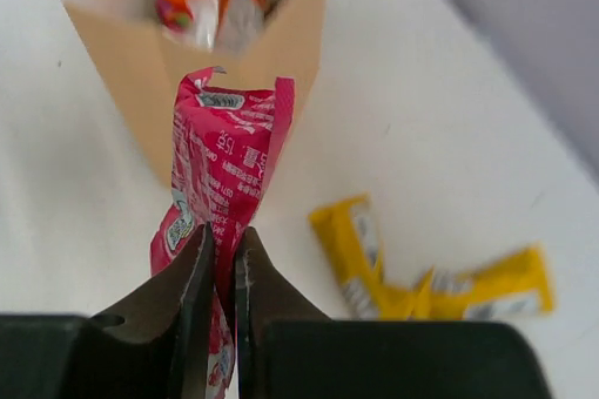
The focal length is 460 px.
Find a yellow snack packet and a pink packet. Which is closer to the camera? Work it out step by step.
Yellow snack packet: pixel (509, 288), depth ≈ 43.1 cm
Pink packet: pixel (229, 132), depth ≈ 12.3 cm
Comparison: 12.3 < 43.1
Closer: pink packet
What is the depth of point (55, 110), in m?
0.552
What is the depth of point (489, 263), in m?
0.461
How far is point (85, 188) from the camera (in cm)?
51.1
